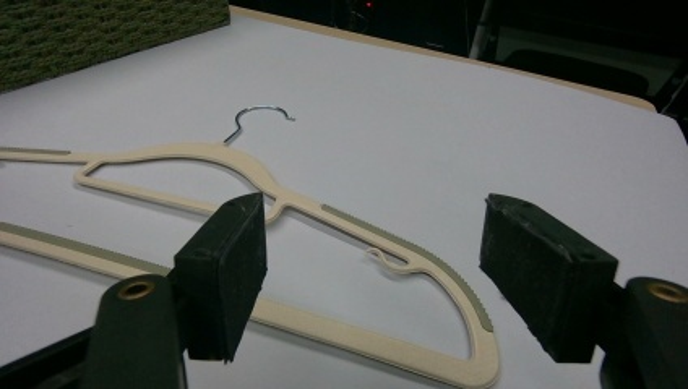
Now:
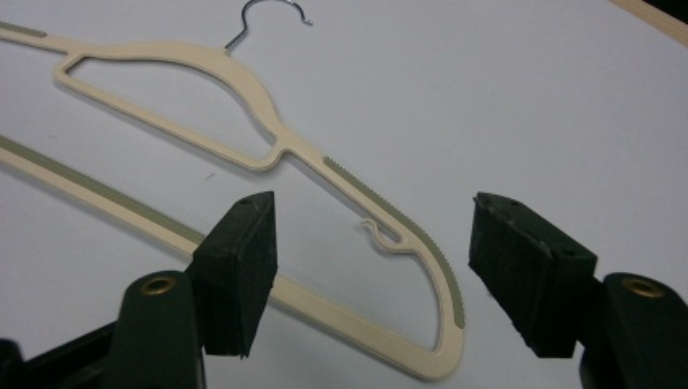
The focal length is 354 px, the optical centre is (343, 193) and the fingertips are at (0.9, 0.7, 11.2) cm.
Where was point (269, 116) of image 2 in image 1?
[267, 182]
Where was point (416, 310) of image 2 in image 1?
[439, 323]
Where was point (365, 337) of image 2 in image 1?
[393, 355]
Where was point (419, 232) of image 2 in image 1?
[424, 253]
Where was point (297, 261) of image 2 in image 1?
[310, 295]
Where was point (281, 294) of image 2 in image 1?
[293, 321]
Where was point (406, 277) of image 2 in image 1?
[422, 296]
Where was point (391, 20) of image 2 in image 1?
[362, 110]
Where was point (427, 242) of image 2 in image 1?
[434, 260]
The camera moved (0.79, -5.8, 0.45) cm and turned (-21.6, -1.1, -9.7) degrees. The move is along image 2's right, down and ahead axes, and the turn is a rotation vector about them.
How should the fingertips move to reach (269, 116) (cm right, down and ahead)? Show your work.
Match in image 1: (267, 182)
Lens distortion: small
Without the rotation = (267, 182) rotated by (21.6, 1.1, 9.7) degrees = (282, 27)
Parallax in y = 27 - 116 = -89 px
Pixels from centre = 27 - 193 = -166 px
Depth = (focal length * move down - pixels from centre * move ahead) / parallax = (354 * (-5.8) - (-166) * 0.45) / (-89) = (-2053.2 - (-74.7)) / (-89) = -1978.5 / (-89) = 22.2 cm
Right of the camera = (x - centre x) * depth / focal length = (269 - 343) * 22.2 / 354 = -4.6 cm
Down from the camera = (y - centre y) * depth / focal length = (116 - 193) * 22.2 / 354 = -4.8 cm
Offset = (right, down, depth) - fingertips = (-4.6, -4.8, 22.2) - (0.9, 0.7, 11.2) = (-5.5, -5.5, 11.0) cm
Would closing now pinch that exact spot? no
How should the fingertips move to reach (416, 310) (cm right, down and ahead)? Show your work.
Match in image 1: (439, 323)
Lens distortion: small
Without the rotation = (439, 323) rotated by (21.6, 1.1, 9.7) degrees = (429, 199)
Parallax in y = 199 - 310 = -111 px
Pixels from centre = 199 - 193 = 6 px
Depth = (focal length * move down - pixels from centre * move ahead) / parallax = (354 * (-5.8) - 6 * 0.45) / (-111) = (-2053.2 - 2.7) / (-111) = -2055.9 / (-111) = 18.5 cm
Right of the camera = (x - centre x) * depth / focal length = (416 - 343) * 18.5 / 354 = 3.8 cm
Down from the camera = (y - centre y) * depth / focal length = (310 - 193) * 18.5 / 354 = 6.1 cm
Offset = (right, down, depth) - fingertips = (3.8, 6.1, 18.5) - (0.9, 0.7, 11.2) = (2.9, 5.4, 7.3) cm
Would closing now pinch that exact spot? no
